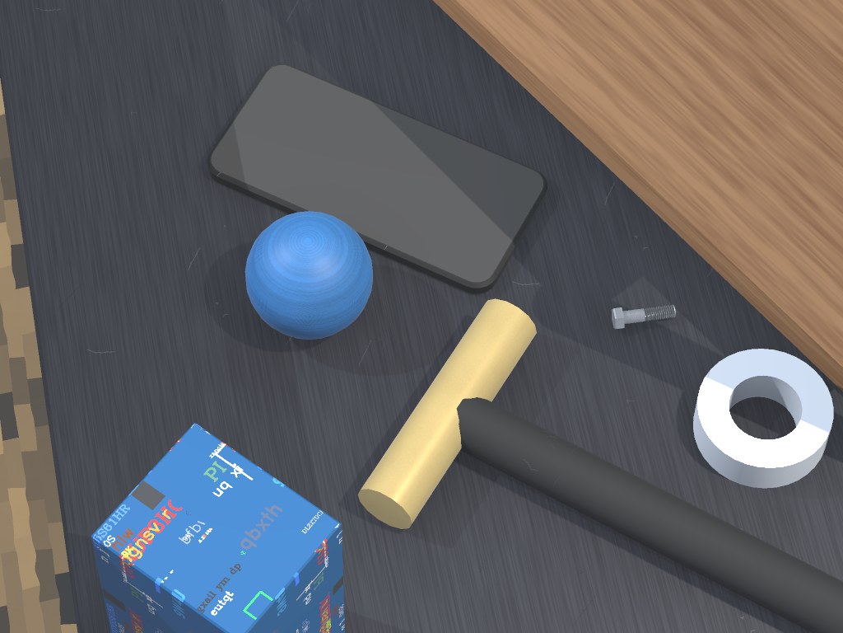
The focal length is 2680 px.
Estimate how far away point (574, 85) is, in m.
1.26
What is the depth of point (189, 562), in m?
1.01
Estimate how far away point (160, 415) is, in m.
1.18
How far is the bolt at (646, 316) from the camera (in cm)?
125.6
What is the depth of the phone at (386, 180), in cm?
128.0
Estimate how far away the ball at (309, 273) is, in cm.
117.2
